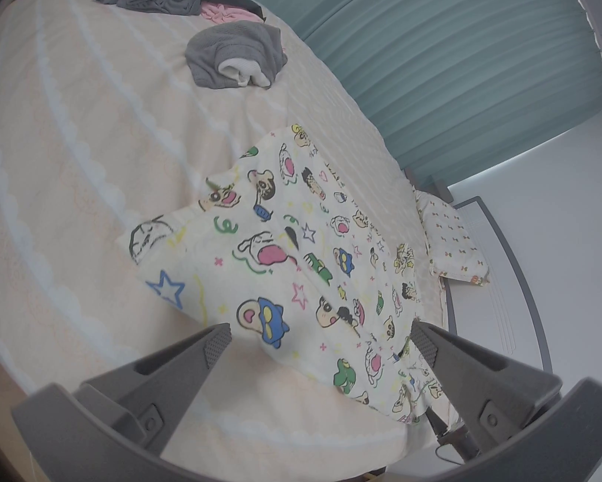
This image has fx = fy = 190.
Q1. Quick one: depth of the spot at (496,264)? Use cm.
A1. Around 77.4 centimetres.

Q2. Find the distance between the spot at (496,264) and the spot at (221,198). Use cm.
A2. Around 134.3 centimetres.

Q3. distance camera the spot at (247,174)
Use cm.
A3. Around 20.2 centimetres.

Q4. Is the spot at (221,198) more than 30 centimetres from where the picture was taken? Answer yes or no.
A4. No.

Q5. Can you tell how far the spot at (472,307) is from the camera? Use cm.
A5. Around 76.2 centimetres.

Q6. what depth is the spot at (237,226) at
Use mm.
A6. Around 166 millimetres.

